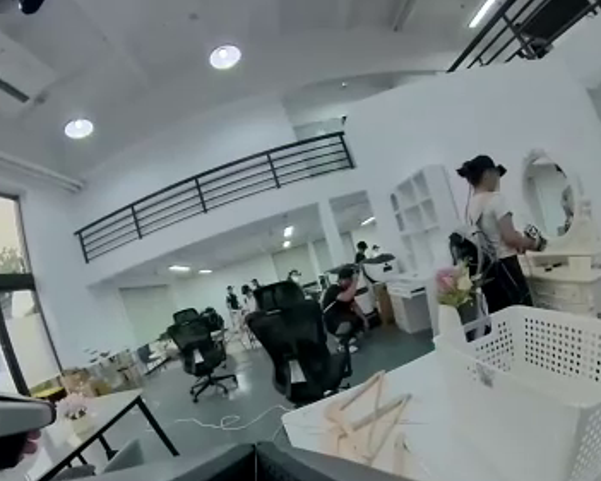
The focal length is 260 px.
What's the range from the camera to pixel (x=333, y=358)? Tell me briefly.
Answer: Pixel (x=333, y=358) has a depth from the camera of 159 cm.
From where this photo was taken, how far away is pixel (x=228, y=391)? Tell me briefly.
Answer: The z-distance from the camera to pixel (x=228, y=391) is 268 cm.
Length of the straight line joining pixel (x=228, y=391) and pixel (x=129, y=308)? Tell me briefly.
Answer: As the crow flies, pixel (x=228, y=391) to pixel (x=129, y=308) is 425 cm.
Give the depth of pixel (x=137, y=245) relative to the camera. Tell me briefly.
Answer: Pixel (x=137, y=245) is at a depth of 470 cm.
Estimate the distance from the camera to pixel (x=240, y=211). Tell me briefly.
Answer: The picture puts pixel (x=240, y=211) at a depth of 496 cm.
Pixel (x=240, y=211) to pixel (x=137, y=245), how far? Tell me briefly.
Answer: Pixel (x=240, y=211) and pixel (x=137, y=245) are 221 cm apart.
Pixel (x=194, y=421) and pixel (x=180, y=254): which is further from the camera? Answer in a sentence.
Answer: Of pixel (x=194, y=421) and pixel (x=180, y=254), the camera is farther from pixel (x=180, y=254).
